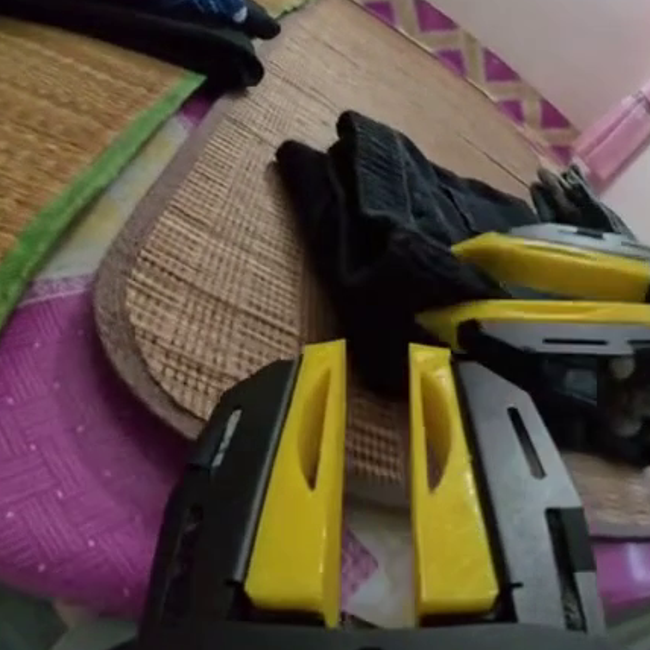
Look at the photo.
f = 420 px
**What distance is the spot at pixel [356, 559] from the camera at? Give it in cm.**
19 centimeters.

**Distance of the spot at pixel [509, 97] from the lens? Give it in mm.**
1940 millimeters.

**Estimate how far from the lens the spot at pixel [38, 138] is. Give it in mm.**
222 millimeters.

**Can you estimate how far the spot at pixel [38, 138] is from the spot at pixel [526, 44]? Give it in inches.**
90 inches.

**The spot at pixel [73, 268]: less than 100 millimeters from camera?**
No.

